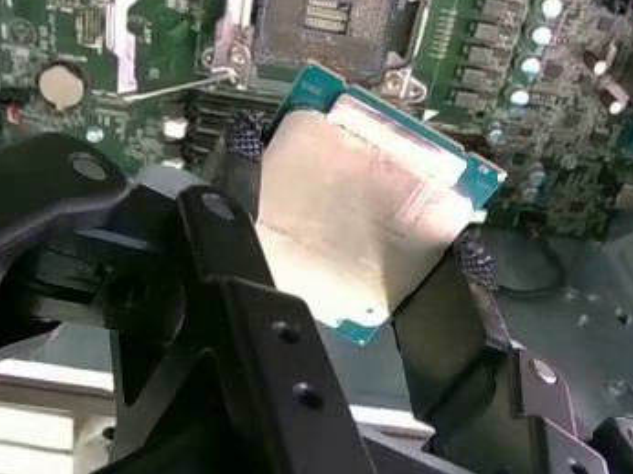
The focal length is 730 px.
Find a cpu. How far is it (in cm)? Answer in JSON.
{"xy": [368, 200], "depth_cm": 14.2}
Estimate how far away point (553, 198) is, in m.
0.361
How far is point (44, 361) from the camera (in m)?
0.232
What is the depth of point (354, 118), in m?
0.135
